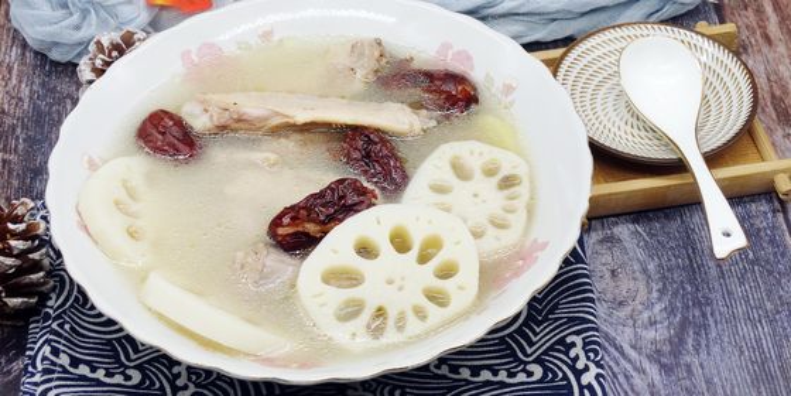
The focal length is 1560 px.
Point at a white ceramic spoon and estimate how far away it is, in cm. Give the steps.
Location: (677, 116)
Edge pixels: (643, 40), (733, 249)
Size in the image = √((733 - 643)² + (249 - 40)²) = 228 px
Actual size ≈ 11.1 cm
Depth = focal length · actual size / size in the image = 1560 · 11.1 / 228 = 75.9 cm
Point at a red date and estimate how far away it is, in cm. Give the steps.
Location: (319, 214)
Edge pixels: (271, 239), (370, 188)
Size in the image = √((370 - 271)² + (239 - 188)²) = 111 px
Actual size ≈ 4.6 cm
Depth = focal length · actual size / size in the image = 1560 · 4.6 / 111 = 64.6 cm
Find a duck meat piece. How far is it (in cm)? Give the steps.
Location: (297, 115)
Edge pixels: (181, 109), (435, 120)
Size in the image = √((435 - 181)² + (120 - 109)²) = 254 px
Actual size ≈ 11.3 cm
Depth = focal length · actual size / size in the image = 1560 · 11.3 / 254 = 69.4 cm
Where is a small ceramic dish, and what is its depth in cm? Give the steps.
Location: (626, 122)
Edge pixels: (558, 81), (756, 106)
Size in the image = √((756 - 558)² + (106 - 81)²) = 200 px
Actual size ≈ 10.0 cm
Depth = focal length · actual size / size in the image = 1560 · 10.0 / 200 = 78.0 cm
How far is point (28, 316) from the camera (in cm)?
71.8
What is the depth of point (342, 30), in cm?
74.2
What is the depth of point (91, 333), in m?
0.687
